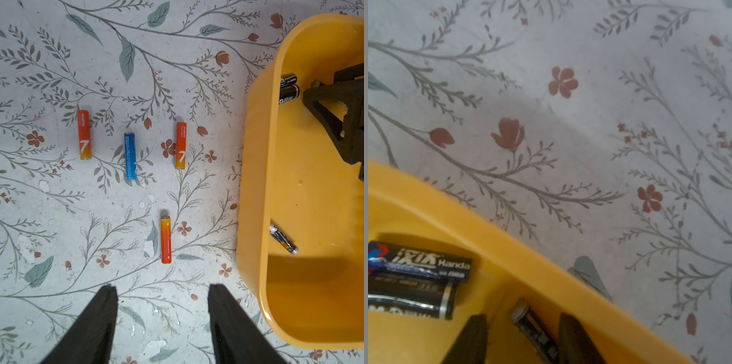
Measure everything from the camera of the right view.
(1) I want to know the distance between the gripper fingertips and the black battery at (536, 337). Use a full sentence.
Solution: The separation between the fingertips and the black battery at (536, 337) measures 0.9 centimetres.
